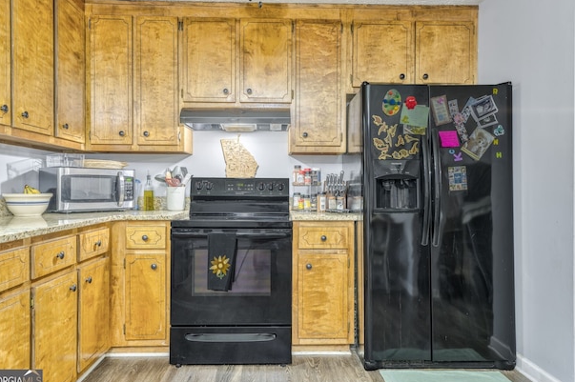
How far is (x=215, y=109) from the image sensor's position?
2.68m

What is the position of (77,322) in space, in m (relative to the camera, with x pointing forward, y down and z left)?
(1.96, 0.72, 1.15)

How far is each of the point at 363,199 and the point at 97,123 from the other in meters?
2.01

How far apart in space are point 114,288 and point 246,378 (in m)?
1.02

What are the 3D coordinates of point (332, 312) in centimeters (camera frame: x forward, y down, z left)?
(238, 81, -30)

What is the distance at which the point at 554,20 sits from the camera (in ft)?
6.24

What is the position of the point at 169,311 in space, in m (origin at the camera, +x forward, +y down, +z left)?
(2.33, 0.78, 0.77)

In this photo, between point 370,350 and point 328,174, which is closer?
point 370,350

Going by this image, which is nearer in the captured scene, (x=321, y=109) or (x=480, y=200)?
(x=480, y=200)

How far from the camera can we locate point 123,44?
2610mm

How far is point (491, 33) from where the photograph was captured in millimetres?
2487

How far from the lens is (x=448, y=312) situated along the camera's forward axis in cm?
218

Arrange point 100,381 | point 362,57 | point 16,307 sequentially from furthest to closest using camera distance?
1. point 362,57
2. point 100,381
3. point 16,307

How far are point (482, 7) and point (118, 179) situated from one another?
9.69 ft

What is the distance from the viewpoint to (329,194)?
271 cm

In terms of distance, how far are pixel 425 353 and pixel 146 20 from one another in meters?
2.98

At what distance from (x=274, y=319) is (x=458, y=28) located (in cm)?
249

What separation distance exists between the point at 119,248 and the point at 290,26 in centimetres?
199

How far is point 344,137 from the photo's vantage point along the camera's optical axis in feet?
8.83

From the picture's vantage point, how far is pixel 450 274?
7.14 ft

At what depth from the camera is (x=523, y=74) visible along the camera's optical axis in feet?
7.07

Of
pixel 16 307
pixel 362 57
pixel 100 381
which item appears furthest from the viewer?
pixel 362 57
